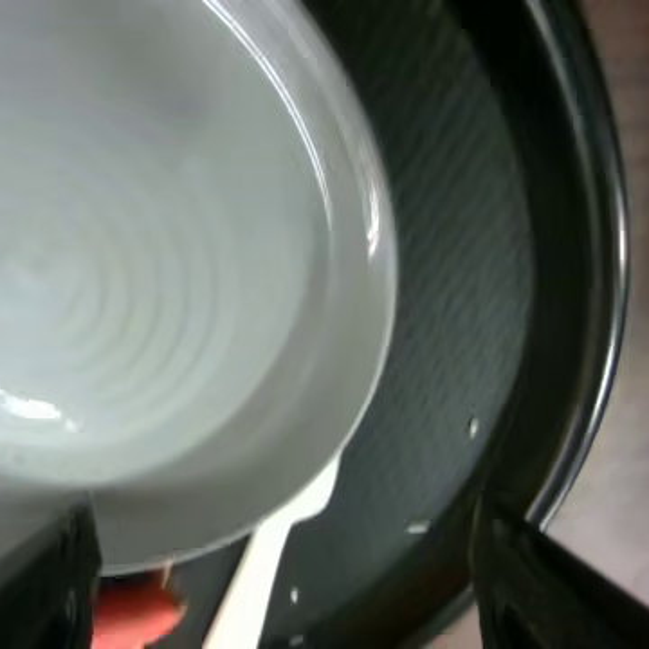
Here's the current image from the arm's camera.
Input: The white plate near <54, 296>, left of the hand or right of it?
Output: left
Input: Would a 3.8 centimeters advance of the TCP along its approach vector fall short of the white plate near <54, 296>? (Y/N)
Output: Y.
